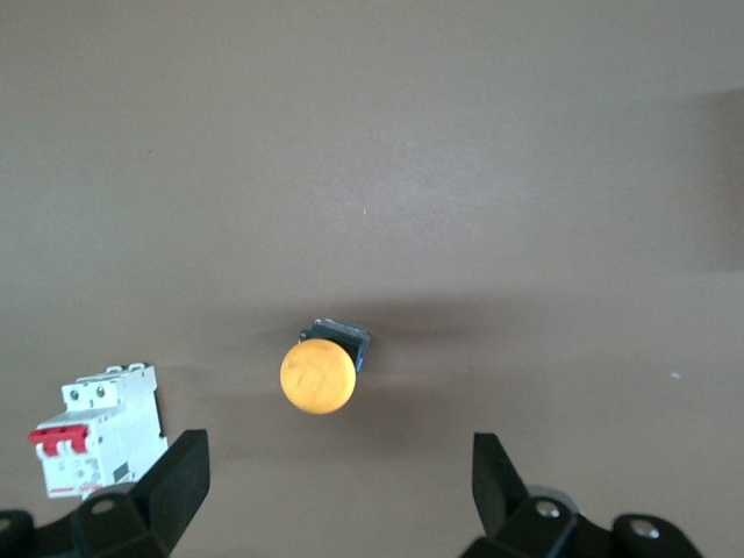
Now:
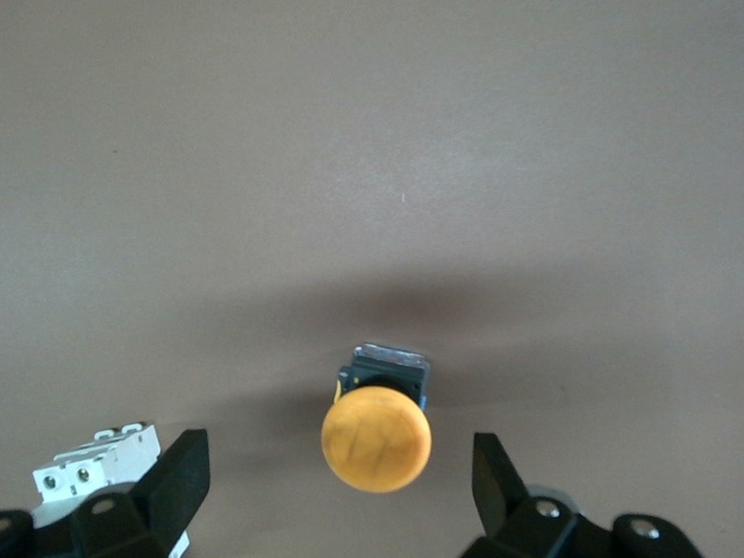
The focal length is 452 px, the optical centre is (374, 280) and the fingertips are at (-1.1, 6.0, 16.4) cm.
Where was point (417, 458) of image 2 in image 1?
[344, 390]
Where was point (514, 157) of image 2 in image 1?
[449, 190]
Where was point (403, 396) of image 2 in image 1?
[341, 349]
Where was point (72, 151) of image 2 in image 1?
[116, 147]
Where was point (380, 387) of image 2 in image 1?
[325, 340]
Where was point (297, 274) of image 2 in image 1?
[278, 260]
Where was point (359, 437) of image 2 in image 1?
[306, 372]
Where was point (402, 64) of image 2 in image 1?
[374, 112]
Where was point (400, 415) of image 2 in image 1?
[335, 359]
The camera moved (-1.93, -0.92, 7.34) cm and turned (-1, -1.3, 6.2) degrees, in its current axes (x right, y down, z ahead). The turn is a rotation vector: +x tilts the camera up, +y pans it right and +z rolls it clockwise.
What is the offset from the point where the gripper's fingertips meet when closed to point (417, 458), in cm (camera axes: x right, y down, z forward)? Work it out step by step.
Match in image 1: (344, 390)
Lens distortion: small
Corrected for the turn = (344, 390) rotated by (1, 1.3, -6.2) degrees = (366, 384)
Disparity in y = 384 - 458 = -74 px
Pixels from centre = 384 - 280 = 104 px
Depth = (focal length · move down - pixels from centre · move ahead) / disparity = (452 · (-0.92) - 104 · 7.34) / (-74) = (-415.84 - 763.36) / (-74) = -1179.2 / (-74) = 15.9 cm
Right of the camera = (x - centre x) · depth / focal length = (417 - 374) · 15.9 / 452 = 1.5 cm
Down from the camera = (y - centre y) · depth / focal length = (458 - 280) · 15.9 / 452 = 6.3 cm
Offset = (right, down, depth) - fingertips = (1.5, 6.3, 15.9) - (-1.1, 6.0, 16.4) = (2.6, 0.3, -0.5) cm
If I closed now, would that point be between the fingertips? maybe
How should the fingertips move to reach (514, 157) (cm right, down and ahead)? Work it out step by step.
Match in image 1: (449, 190)
Lens distortion: small
Corrected for the turn = (449, 190) rotated by (1, 1.3, -6.2) degrees = (449, 173)
Disparity in x = 449 - 514 = -65 px
Pixels from centre = 449 - 374 = 75 px
Depth = (focal length · move right - pixels from centre · move ahead) / disparity = (452 · (-1.93) - 75 · 7.34) / (-65) = (-872.36 - 550.5) / (-65) = -1422.86 / (-65) = 21.9 cm
Right of the camera = (x - centre x) · depth / focal length = (514 - 374) · 21.9 / 452 = 6.8 cm
Down from the camera = (y - centre y) · depth / focal length = (157 - 280) · 21.9 / 452 = -6.0 cm
Offset = (right, down, depth) - fingertips = (6.8, -6.0, 21.9) - (-1.1, 6.0, 16.4) = (7.9, -12.0, 5.5) cm
If I closed now, would that point be between the fingertips? no
